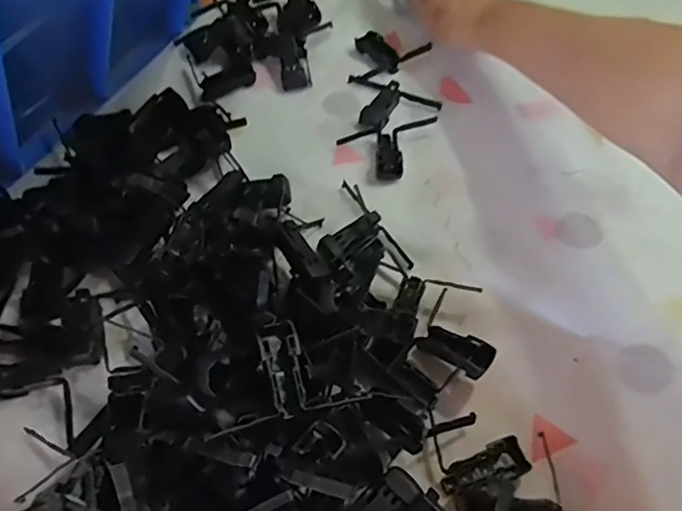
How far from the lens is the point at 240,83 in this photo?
1.569ft

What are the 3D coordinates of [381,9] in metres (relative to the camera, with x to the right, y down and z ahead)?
(0.040, -0.241, 0.540)

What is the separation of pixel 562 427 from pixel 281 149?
0.923 ft

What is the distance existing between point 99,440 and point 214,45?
34.7cm

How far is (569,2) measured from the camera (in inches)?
22.72

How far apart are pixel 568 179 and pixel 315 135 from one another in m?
0.201

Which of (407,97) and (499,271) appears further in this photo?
(407,97)

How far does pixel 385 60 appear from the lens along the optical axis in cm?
49.1

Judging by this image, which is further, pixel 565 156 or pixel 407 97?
pixel 407 97

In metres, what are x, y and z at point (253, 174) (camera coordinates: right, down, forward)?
(-0.066, -0.062, 0.421)

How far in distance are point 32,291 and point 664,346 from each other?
0.398 m

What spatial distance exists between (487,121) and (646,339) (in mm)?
216

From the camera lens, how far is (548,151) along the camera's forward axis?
17.20 inches

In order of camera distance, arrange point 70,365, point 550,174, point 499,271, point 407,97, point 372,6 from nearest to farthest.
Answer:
1. point 70,365
2. point 499,271
3. point 550,174
4. point 407,97
5. point 372,6

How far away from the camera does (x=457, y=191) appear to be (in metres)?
0.428

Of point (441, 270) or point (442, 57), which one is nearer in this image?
point (441, 270)

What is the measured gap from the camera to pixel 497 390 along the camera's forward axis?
340 mm

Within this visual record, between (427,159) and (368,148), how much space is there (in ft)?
0.158

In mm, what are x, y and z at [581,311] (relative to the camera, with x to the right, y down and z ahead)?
(159, 37, 363)

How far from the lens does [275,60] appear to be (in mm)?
495

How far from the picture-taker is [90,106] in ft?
1.470

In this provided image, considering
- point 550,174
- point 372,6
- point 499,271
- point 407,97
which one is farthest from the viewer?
point 372,6

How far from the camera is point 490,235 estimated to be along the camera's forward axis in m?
0.403
